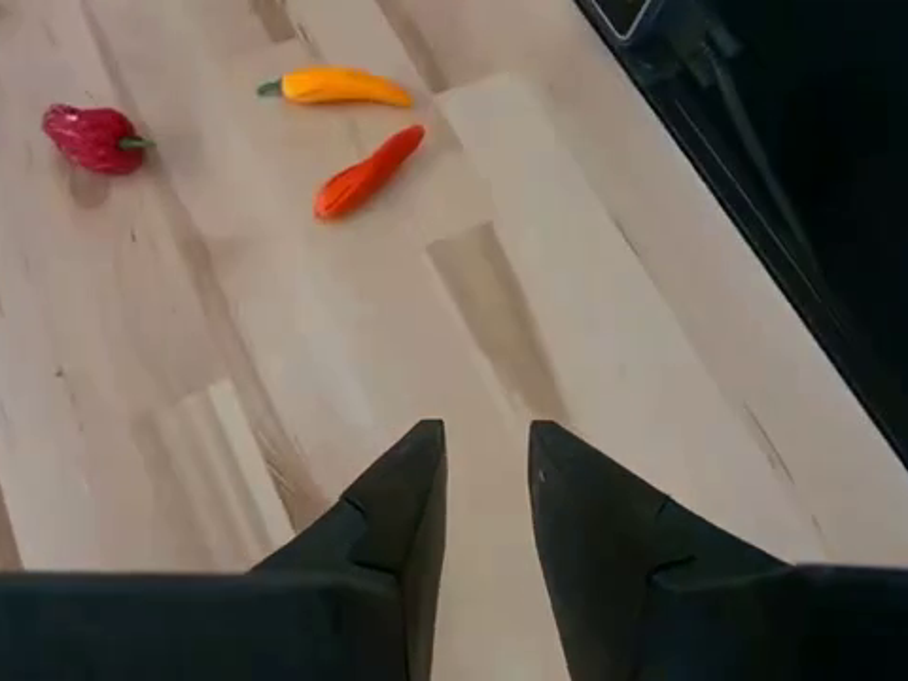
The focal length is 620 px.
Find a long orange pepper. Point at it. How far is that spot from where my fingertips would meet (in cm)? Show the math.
Where the fingertips would meet: at (494, 452), depth ≈ 11.0 cm
Long orange pepper: at (360, 180), depth ≈ 25.7 cm
Forward = object depth - fingertip depth = 25.7 - 11.0 = 14.7 cm
Right of the fingertips ≈ -4.2 cm
Down from the fingertips ≈ -8.8 cm
Distance = √(forward² + right² + down²) = √(14.7² + (-4.2)² + (-8.8)²) = 17.6 cm
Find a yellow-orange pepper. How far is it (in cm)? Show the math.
Pixel: (322, 84)
Edge pixels: (269, 83), (402, 88)
Size in pixels = √((402 - 269)² + (88 - 83)²) = 133 px
Physical size ≈ 6.1 cm
Distance = focal length × physical size / size in pixels = 620 × 6.1 / 133 = 28.4 cm
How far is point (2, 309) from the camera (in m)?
0.239
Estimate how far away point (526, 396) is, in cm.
24.3
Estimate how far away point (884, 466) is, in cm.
24.5
